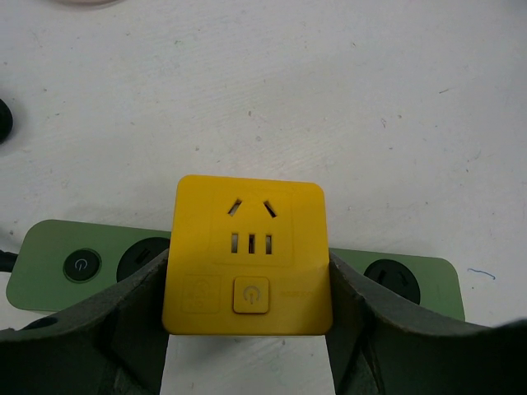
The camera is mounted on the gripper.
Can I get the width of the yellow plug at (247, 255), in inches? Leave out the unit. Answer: 2.3
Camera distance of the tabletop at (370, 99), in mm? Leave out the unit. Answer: 242
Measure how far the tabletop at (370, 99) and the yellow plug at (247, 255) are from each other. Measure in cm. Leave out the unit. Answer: 18.2
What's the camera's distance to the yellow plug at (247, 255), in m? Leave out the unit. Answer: 0.113
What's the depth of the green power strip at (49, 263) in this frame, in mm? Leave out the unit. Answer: 160
